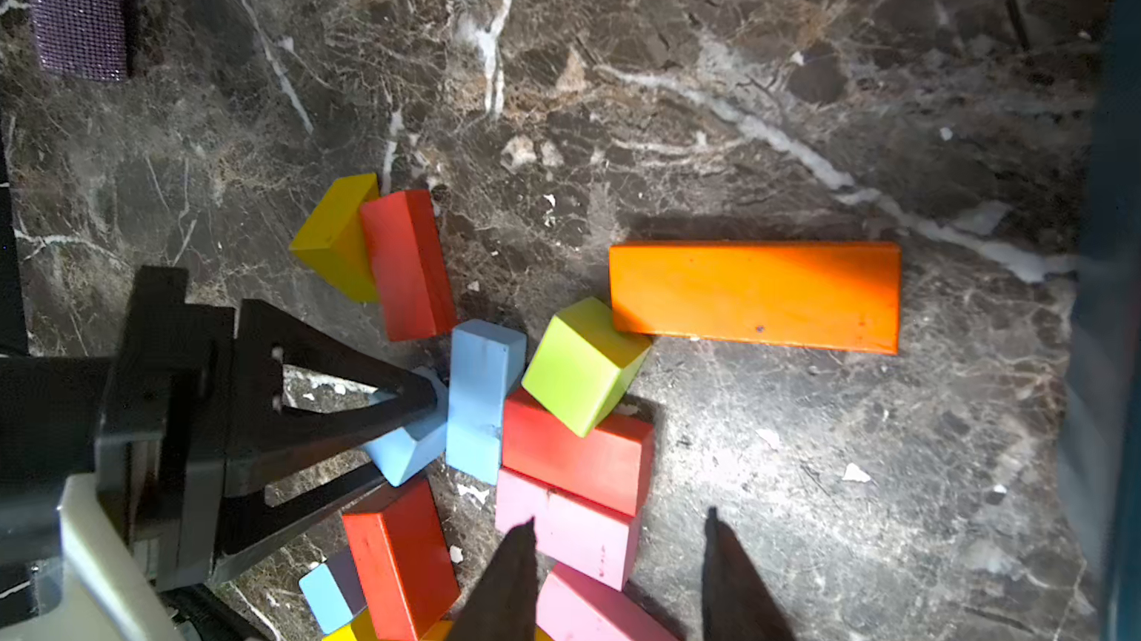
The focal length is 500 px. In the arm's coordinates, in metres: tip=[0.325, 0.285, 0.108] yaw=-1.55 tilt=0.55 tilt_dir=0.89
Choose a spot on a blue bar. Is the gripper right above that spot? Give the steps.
Blue bar: at (479, 400)
Going straight down, the gripper lands at: (725, 386)
Error right in the image ≈ -0.098 m
Error up in the image ≈ -0.016 m
Image right, in the arm's axes = (cos(yaw), sin(yaw)) = (cos(-1.55), sin(-1.55)) = (0.021, -1.000)
Image up, in the arm's axes = (-sin(yaw), cos(yaw)) = (1.000, 0.021)
Move = error right * image right + error up * image up = -0.098 * (0.021, -1.000) + (-0.016) * (1.000, 0.021) = (-0.018, 0.098) m
Goal = tip + move = (0.325, 0.285) + (-0.018, 0.098) = (0.307, 0.383) m
Distance to move = sqrt((-0.018)^2 + 0.098^2) = 0.100 m
Lined up (within 0.02 m)? 0.100 >= 0.02, so no
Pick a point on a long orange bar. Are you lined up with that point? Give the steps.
Long orange bar: at (753, 295)
Going straight down, the gripper lands at: (725, 386)
Error right in the image ≈ 0.011 m
Error up in the image ≈ 0.034 m
Image right, in the arm's axes = (cos(yaw), sin(yaw)) = (cos(-1.55), sin(-1.55)) = (0.021, -1.000)
Image up, in the arm's axes = (-sin(yaw), cos(yaw)) = (1.000, 0.021)
Move = error right * image right + error up * image up = 0.011 * (0.021, -1.000) + 0.034 * (1.000, 0.021) = (0.034, -0.010) m
Goal = tip + move = (0.325, 0.285) + (0.034, -0.010) = (0.359, 0.275) m
Distance to move = sqrt(0.034^2 + (-0.010)^2) = 0.035 m
Lined up (within 0.02 m)? 0.035 >= 0.02, so no
